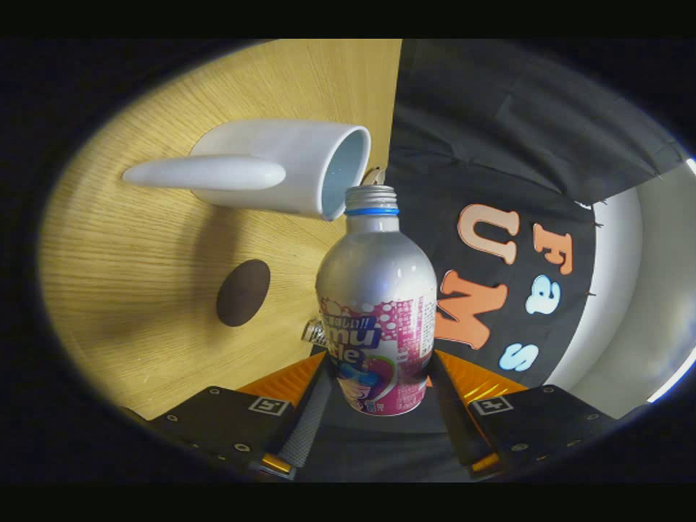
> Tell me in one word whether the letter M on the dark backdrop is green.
Orange
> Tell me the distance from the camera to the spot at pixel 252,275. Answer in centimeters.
29.3 centimeters
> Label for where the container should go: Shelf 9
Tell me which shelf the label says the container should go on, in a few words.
Shelf 9
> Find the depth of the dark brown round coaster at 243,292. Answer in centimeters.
28.8 centimeters
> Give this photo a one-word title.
Grasp
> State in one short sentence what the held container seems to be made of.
It seems to be made of metal.
